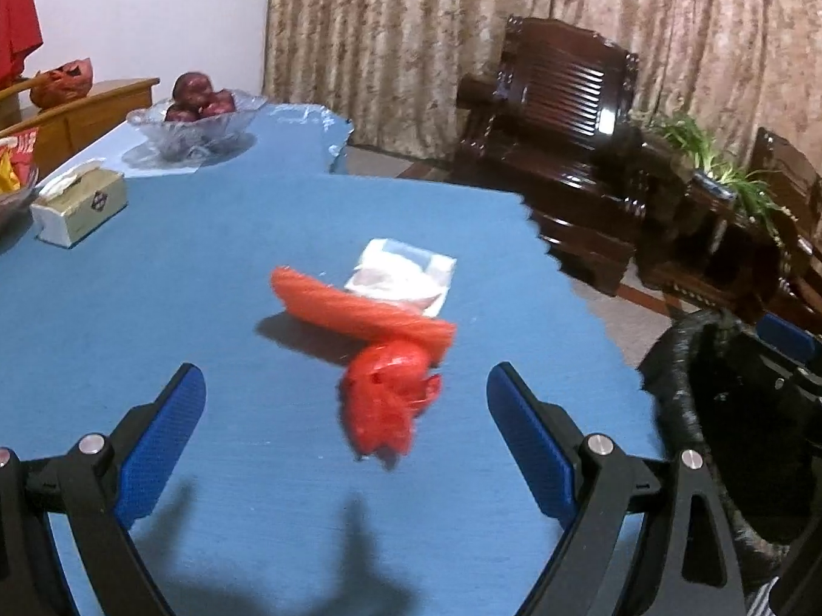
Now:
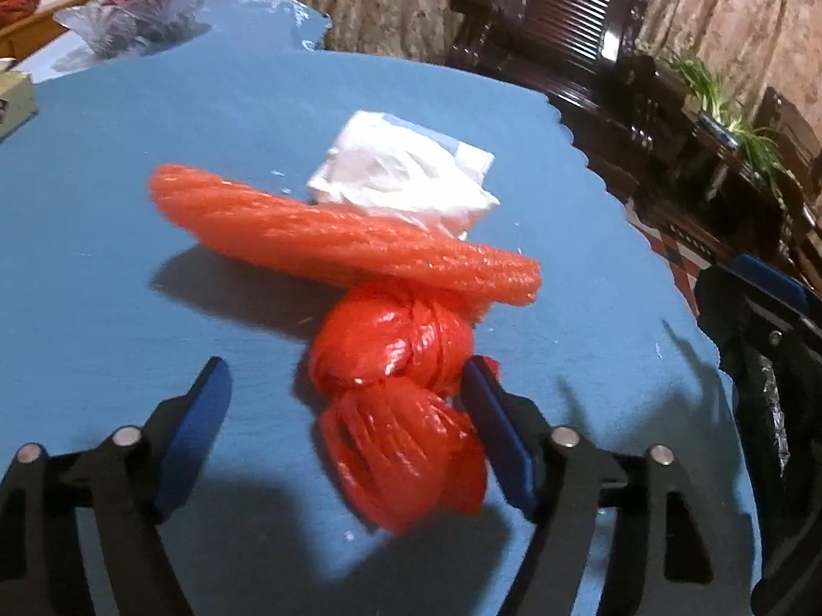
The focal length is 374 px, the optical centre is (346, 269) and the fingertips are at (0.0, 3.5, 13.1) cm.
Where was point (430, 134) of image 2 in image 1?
[413, 254]
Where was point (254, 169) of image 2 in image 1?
[308, 271]
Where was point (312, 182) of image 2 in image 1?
[347, 285]
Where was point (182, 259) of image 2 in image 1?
[274, 318]
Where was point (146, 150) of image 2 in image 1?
[225, 248]
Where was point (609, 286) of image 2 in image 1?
[539, 339]
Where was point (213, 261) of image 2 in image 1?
[292, 320]
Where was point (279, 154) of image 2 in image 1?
[321, 261]
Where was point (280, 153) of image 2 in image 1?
[322, 259]
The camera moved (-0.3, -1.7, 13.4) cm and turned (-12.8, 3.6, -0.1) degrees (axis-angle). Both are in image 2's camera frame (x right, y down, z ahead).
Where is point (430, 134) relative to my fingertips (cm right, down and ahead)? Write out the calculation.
In image 1: (413, 254)
Lens distortion: too large to triangulate
Depth by eye: about 18.3 cm
Right of the camera: about 4.4 cm
Down from the camera: about -7.0 cm
From the fingertips = (right, down, depth) - fingertips = (4.4, -7.0, 18.3) - (0.0, 3.5, 13.1) = (4.4, -10.5, 5.2) cm
Would closing now pinch that exact spot? no
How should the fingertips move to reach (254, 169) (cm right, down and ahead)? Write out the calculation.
In image 1: (308, 271)
Lens distortion: too large to triangulate
Depth by eye: about 21.5 cm
Right of the camera: about -5.6 cm
Down from the camera: about -6.0 cm
From the fingertips = (right, down, depth) - fingertips = (-5.6, -6.0, 21.5) - (0.0, 3.5, 13.1) = (-5.6, -9.5, 8.4) cm
Would closing now pinch that exact spot? no
